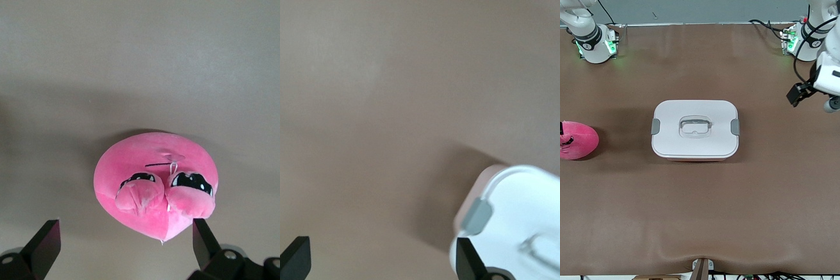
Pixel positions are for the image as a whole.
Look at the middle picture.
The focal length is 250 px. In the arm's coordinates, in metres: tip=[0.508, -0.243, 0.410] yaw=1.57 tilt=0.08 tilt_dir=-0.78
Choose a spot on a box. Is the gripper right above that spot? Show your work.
Box: pixel (540, 212)
Spot straight below the gripper: (404, 157)
Error right in the picture ≈ 0.236 m
Error up in the picture ≈ -0.075 m
Picture right, in the arm's axes = (cos(yaw), sin(yaw)) = (cos(1.57), sin(1.57)) = (0.001, 1.000)
Picture up, in the arm's axes = (-sin(yaw), cos(yaw)) = (-1.000, 0.001)
Move = error right × picture right + error up × picture up = 0.236 × (0.001, 1.000) + (-0.075) × (-1.000, 0.001) = (0.075, 0.236) m
Goal = tip + move = (0.508, -0.243) + (0.075, 0.236) = (0.583, -0.007) m
Length of the move = √(0.075² + 0.236²) = 0.248 m
Lined up (within 0.02 m)? 0.248 ≥ 0.02, so no
